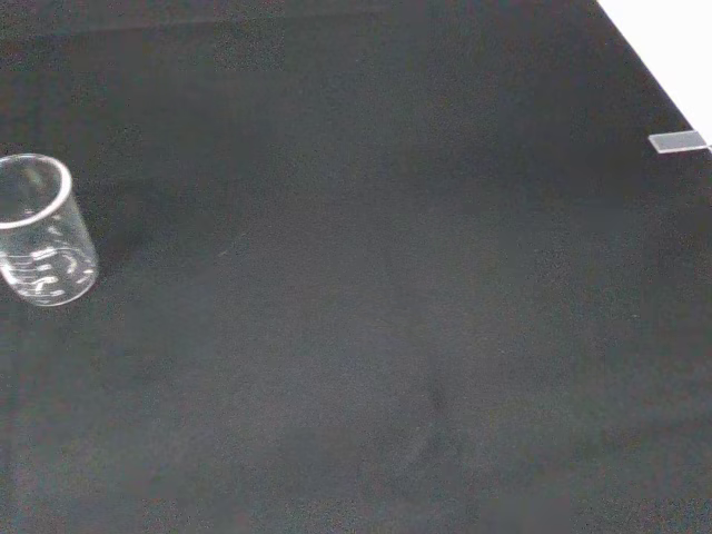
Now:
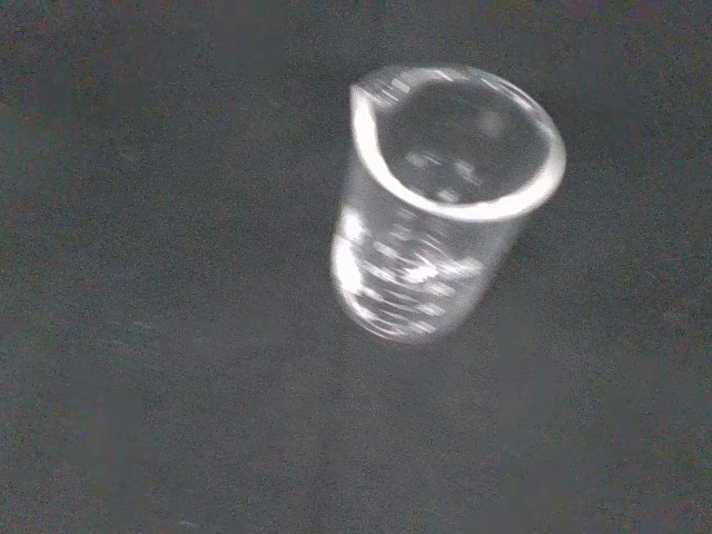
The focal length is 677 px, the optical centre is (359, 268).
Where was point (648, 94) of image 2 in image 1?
[230, 129]
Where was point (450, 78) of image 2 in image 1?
[31, 159]
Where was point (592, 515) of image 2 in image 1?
[177, 365]
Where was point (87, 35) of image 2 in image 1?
out of view
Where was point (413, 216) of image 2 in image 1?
[10, 233]
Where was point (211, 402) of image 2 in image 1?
out of view
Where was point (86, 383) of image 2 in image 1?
out of view
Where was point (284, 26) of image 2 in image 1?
out of view
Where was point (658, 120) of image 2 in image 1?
[235, 144]
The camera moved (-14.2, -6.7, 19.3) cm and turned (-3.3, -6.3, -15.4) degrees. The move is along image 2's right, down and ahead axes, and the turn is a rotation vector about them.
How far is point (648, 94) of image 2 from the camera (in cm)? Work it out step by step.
In image 1: (230, 129)
Lens distortion: small
Corrected for the turn = (230, 129) rotated by (3.3, 6.3, 15.4) degrees = (350, 71)
Parallax in x = 350 - 648 = -298 px
Pixels from centre = 350 - 359 = -9 px
Depth = (focal length × move right - pixels from centre × move ahead) / parallax = (677 × (-14.2) - (-9) × 19.3) / (-298) = (-9613.4 - (-173.7)) / (-298) = -9439.7 / (-298) = 31.7 cm
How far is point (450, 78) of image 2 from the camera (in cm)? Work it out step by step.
In image 1: (31, 159)
Lens distortion: small
Corrected for the turn = (31, 159) rotated by (3.3, 6.3, 15.4) degrees = (158, 53)
Parallax in x = 158 - 450 = -292 px
Pixels from centre = 158 - 359 = -201 px
Depth = (focal length × move right - pixels from centre × move ahead) / parallax = (677 × (-14.2) - (-201) × 19.3) / (-292) = (-9613.4 - (-3879.3)) / (-292) = -5734.1 / (-292) = 19.6 cm
